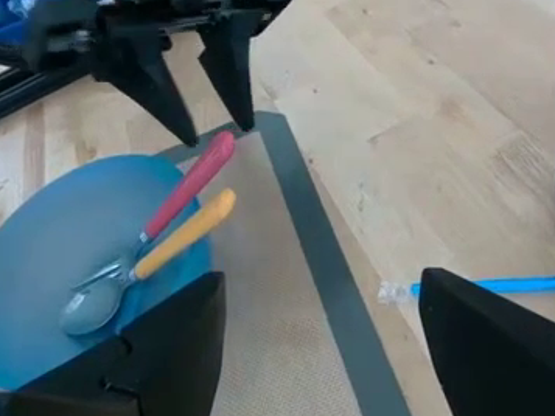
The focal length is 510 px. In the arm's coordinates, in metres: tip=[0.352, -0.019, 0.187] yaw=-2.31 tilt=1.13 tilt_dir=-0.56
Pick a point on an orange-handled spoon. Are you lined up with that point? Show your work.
Orange-handled spoon: at (188, 233)
Spot straight below the gripper: below the image
Error right in the image ≈ -0.099 m
Error up in the image ≈ 0.119 m
Image right, in the arm's axes = (cos(yaw), sin(yaw)) = (cos(-2.31), sin(-2.31)) = (-0.674, -0.739)
Image up, in the arm's axes = (-sin(yaw), cos(yaw)) = (0.739, -0.674)
Move = error right * image right + error up * image up = -0.099 * (-0.674, -0.739) + 0.119 * (0.739, -0.674) = (0.155, -0.007) m
Target = tip + move = (0.352, -0.019) + (0.155, -0.007) = (0.507, -0.026) m
Distance to move = sqrt(0.155^2 + (-0.007)^2) = 0.155 m
Lined up (within 0.02 m)? 0.155 >= 0.02, so no
